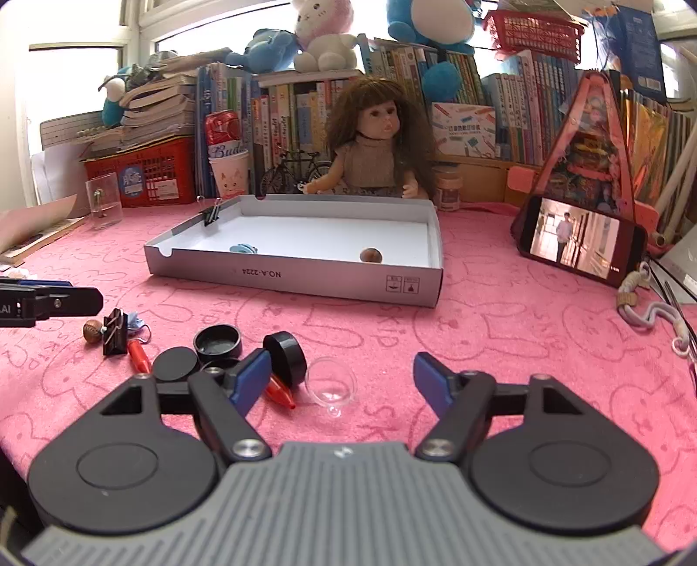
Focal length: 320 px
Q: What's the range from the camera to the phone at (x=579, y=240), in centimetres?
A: 30.9 centimetres
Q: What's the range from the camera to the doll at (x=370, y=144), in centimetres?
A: 48.1 centimetres
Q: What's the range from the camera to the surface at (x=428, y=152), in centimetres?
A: 48.8 centimetres
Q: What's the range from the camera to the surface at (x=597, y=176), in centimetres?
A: 29.9 centimetres
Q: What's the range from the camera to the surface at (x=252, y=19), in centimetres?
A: 64.7 centimetres
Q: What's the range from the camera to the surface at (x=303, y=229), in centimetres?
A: 43.2 centimetres
